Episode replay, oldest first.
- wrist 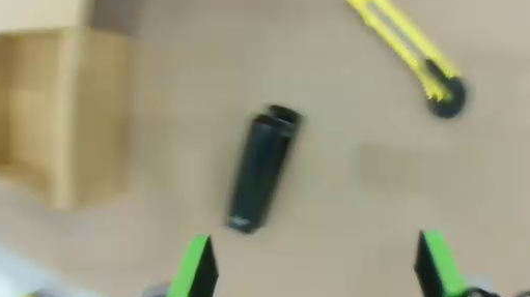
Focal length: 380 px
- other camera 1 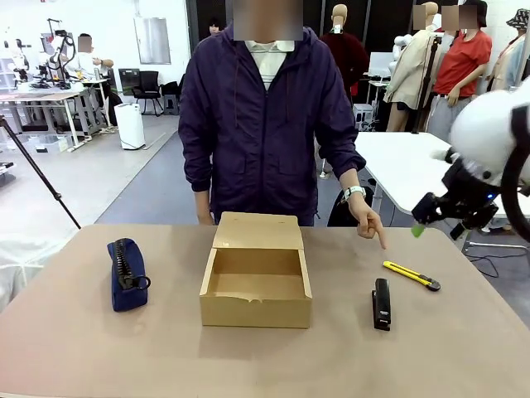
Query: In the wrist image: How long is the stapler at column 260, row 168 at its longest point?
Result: 12.3 cm.
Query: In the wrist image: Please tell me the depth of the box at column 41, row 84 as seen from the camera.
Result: 41.4 cm.
